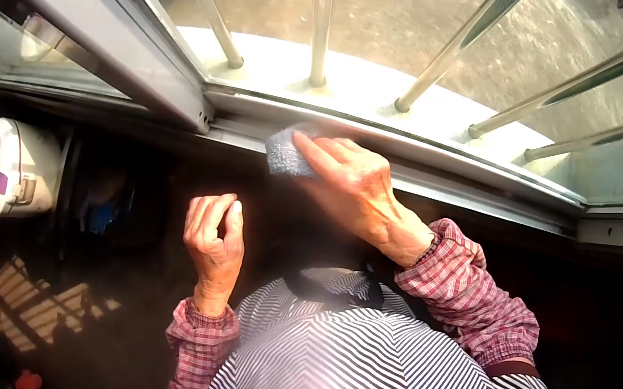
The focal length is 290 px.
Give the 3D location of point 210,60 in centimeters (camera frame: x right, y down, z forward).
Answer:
(-17.6, -22.8, 43.4)

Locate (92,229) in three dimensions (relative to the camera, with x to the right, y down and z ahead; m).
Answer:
(-0.905, 0.154, 0.921)

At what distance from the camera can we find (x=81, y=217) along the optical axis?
772 millimetres

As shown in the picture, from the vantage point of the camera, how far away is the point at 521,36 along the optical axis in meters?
1.450

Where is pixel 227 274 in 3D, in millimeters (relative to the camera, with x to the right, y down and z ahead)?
(-100, 95, 323)

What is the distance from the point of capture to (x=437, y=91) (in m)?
0.451

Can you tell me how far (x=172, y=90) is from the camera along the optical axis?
0.808ft

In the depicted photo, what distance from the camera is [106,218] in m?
0.930

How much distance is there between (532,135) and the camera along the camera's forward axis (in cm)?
44.5

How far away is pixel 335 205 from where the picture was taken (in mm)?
300

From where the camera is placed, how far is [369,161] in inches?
11.13

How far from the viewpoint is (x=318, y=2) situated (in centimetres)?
142.6
